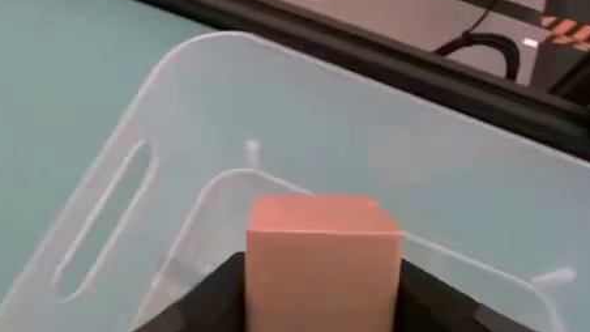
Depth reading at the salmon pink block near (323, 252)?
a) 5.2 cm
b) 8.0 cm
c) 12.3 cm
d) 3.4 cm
b)

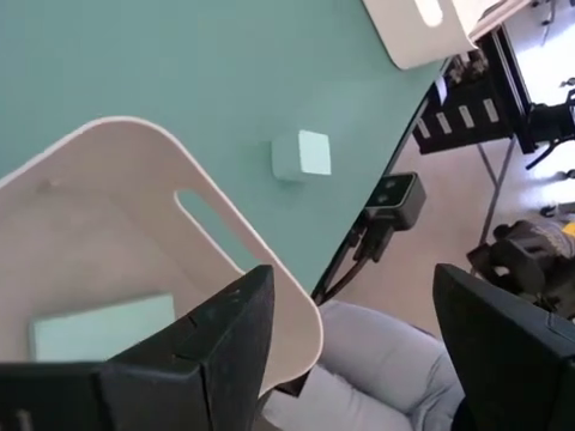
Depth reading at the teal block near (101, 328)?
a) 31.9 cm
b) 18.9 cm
b)

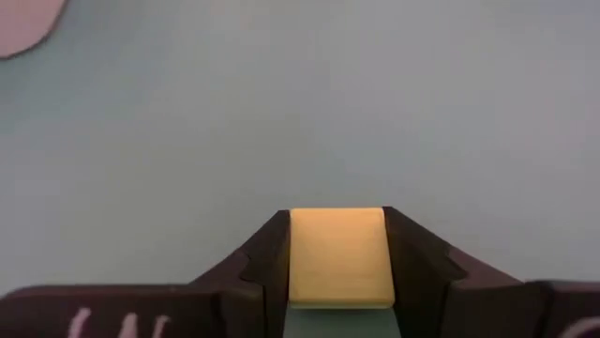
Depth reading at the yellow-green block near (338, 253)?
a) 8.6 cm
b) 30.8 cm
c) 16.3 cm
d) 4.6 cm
a)

